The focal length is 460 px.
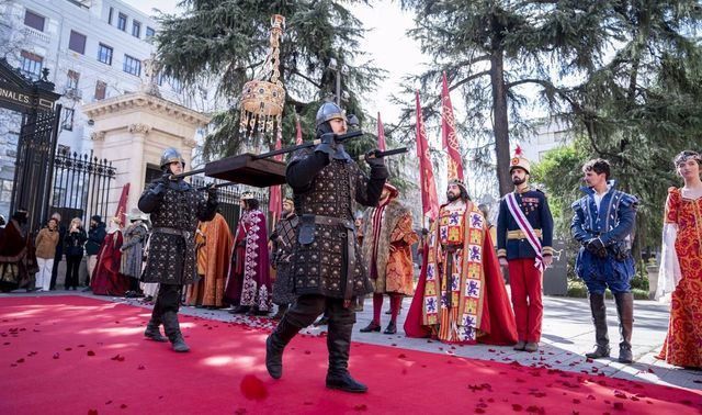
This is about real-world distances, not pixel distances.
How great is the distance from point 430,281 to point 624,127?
1013 cm

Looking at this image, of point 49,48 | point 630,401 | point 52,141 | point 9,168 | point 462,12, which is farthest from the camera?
point 49,48

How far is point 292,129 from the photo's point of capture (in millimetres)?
12789

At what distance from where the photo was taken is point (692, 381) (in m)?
3.42

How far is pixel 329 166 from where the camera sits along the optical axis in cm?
313

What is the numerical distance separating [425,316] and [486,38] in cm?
1027

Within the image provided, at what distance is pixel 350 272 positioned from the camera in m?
2.95

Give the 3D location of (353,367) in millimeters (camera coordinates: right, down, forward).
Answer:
(22, 1257, 3615)

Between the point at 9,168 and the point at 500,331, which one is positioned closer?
the point at 500,331

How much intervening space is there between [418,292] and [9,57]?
99.0 ft

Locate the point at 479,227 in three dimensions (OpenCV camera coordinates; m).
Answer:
(1.50, 0.24, 5.35)

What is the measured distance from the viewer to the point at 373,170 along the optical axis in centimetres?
311

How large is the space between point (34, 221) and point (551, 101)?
44.7 ft

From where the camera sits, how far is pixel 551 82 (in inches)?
507

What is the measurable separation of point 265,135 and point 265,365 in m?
11.1

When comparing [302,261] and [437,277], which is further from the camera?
[437,277]

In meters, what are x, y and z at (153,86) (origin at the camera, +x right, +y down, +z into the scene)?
(-5.62, -3.44, 13.02)

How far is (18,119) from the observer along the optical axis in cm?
2277

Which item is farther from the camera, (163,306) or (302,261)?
(163,306)

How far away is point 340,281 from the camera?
116 inches

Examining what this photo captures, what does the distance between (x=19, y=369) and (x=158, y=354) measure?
0.97 m

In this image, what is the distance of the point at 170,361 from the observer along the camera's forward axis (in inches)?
142

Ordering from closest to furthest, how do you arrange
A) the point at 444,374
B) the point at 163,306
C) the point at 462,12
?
the point at 444,374
the point at 163,306
the point at 462,12
